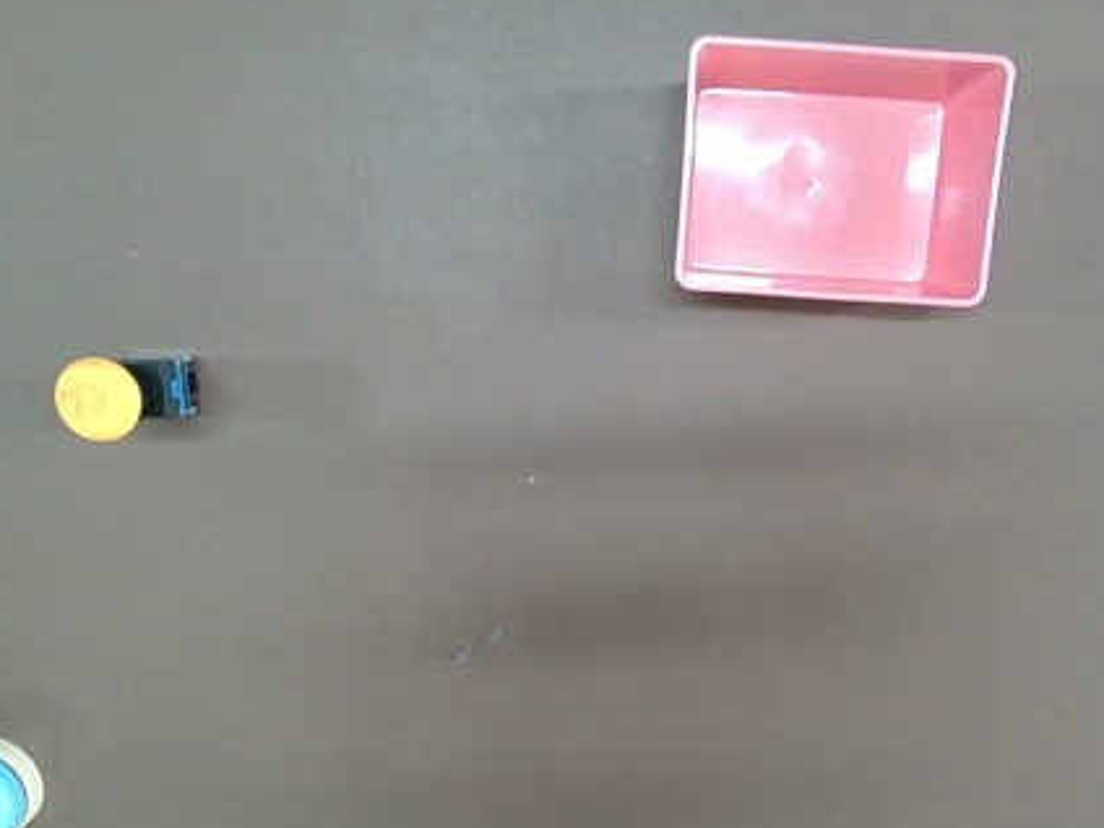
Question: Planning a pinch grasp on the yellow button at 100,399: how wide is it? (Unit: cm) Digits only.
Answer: 3.9

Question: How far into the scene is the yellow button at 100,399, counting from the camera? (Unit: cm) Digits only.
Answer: 46.5

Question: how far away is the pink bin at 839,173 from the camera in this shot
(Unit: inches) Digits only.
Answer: 20.4

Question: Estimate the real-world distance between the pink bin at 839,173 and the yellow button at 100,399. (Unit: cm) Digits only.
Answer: 37.8

